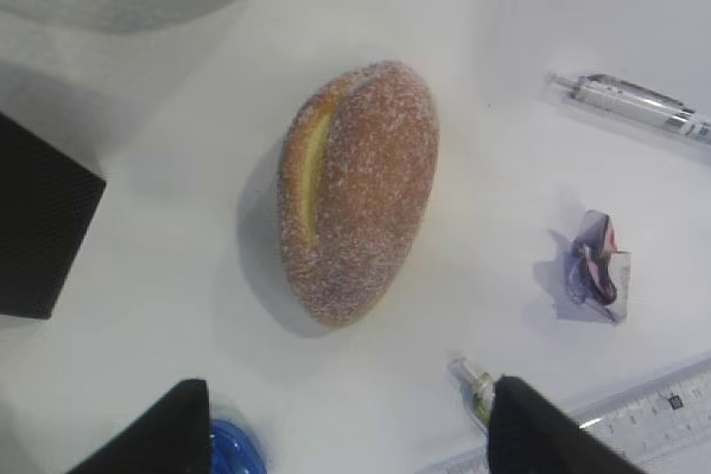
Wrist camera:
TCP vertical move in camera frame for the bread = up
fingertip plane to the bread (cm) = 11.5
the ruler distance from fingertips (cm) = 18.6
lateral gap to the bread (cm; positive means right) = 0.5
